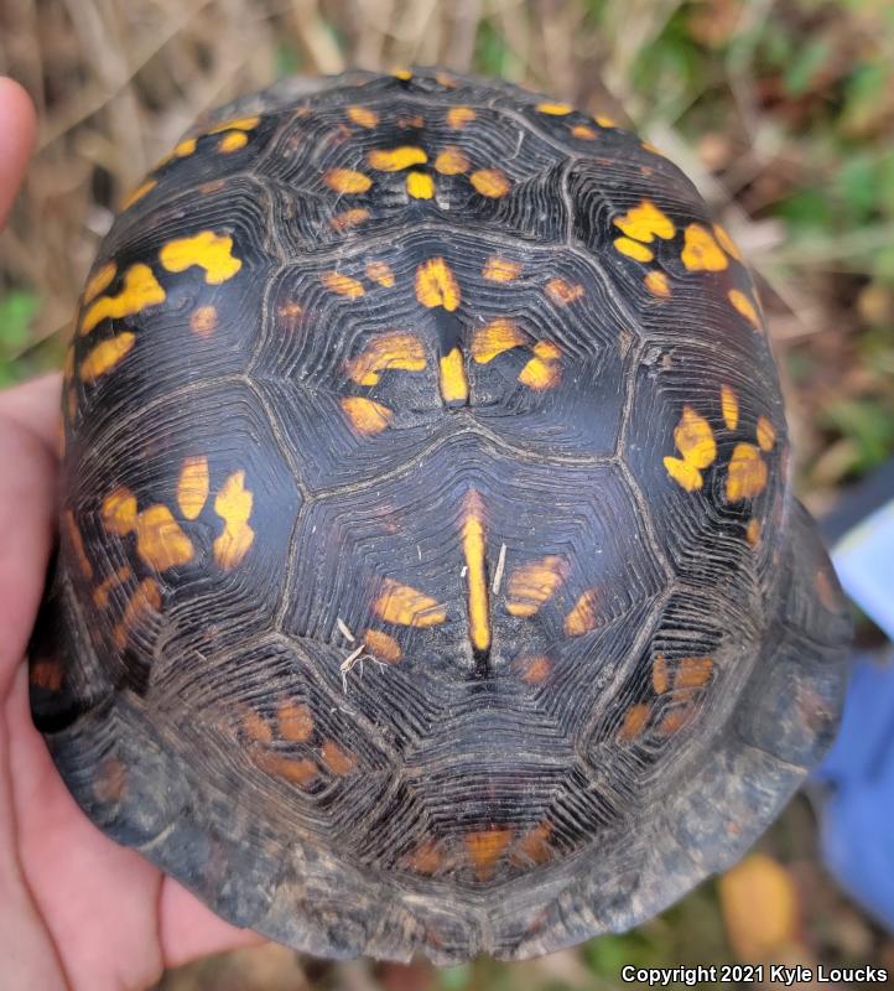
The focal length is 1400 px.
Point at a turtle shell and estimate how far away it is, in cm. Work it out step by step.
Position in the image: (427, 528)
Endpoints: (353, 76), (502, 955)
Size in pixels = sqrt((502 - 353)**2 + (955 - 76)**2) = 892 px
Actual size ~ 13.3 cm
Depth = focal length * actual size / size in pixels = 1400 * 13.3 / 892 = 20.9 cm
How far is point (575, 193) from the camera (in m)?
0.217
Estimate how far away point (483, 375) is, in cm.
19.9
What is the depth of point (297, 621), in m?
0.198
